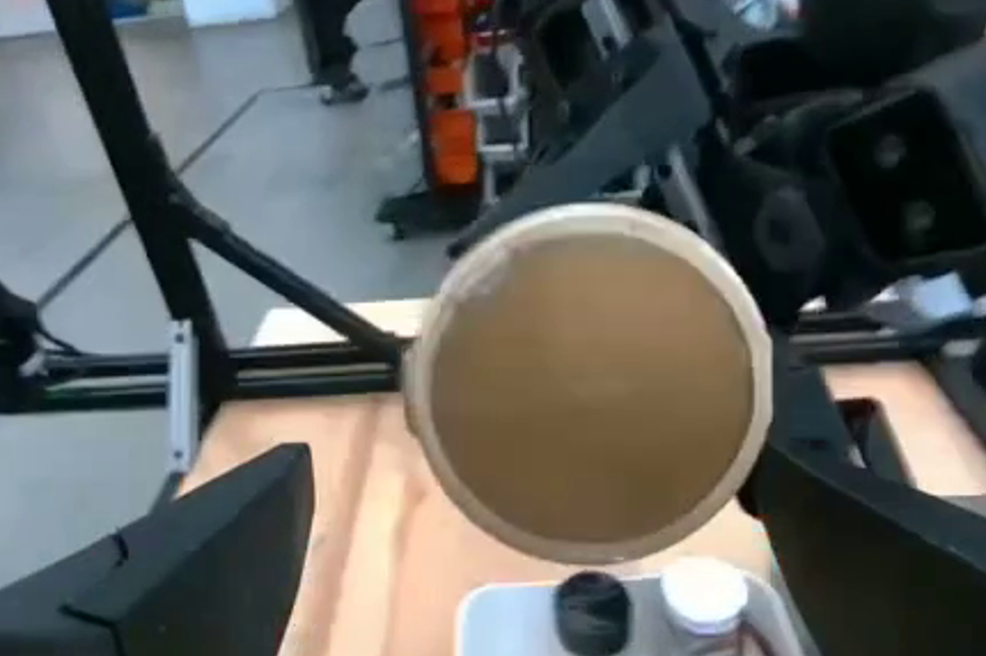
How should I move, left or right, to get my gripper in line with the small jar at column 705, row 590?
right
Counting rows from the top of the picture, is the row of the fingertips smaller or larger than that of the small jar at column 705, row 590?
smaller
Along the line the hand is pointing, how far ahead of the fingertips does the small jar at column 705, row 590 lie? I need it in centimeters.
24.9
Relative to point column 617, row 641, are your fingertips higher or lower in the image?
higher
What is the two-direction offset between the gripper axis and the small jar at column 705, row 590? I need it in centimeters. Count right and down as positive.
[12.8, 22.3]
